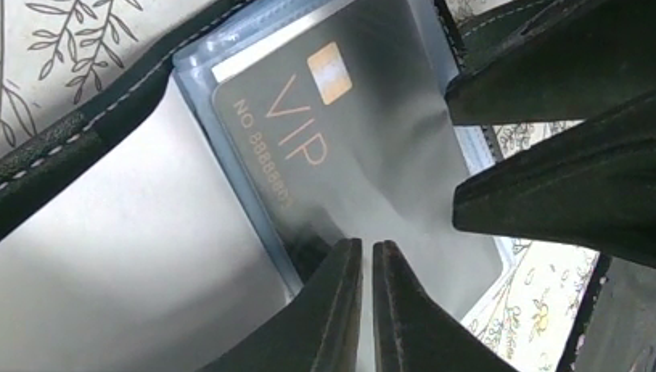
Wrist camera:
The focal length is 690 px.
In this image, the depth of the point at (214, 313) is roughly 14.0 centimetres.
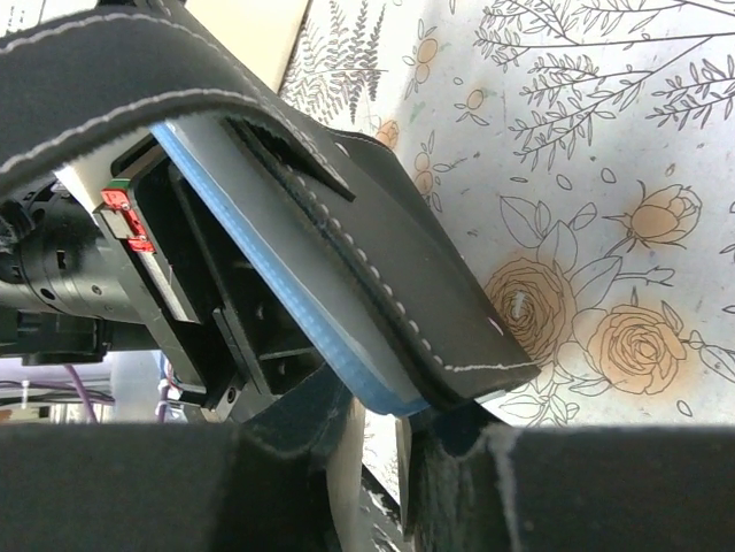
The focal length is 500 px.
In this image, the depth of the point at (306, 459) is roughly 6.0 centimetres.
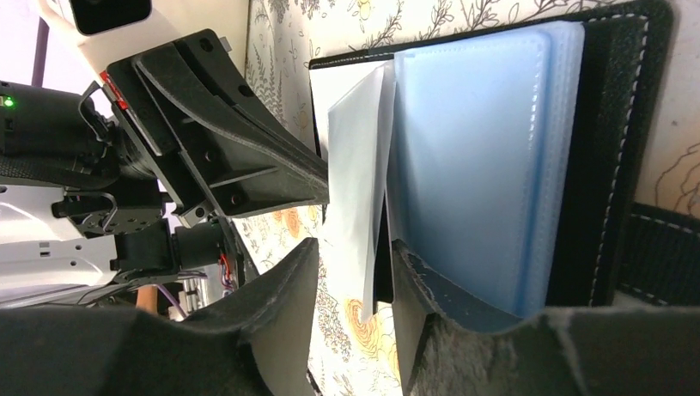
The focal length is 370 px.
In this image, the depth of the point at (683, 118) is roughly 7.2 centimetres.
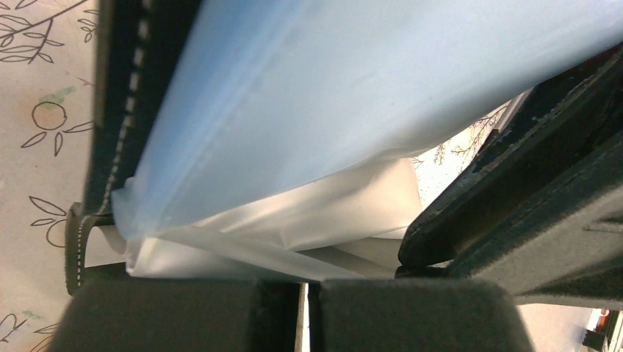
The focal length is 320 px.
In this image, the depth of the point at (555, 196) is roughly 6.6 centimetres.
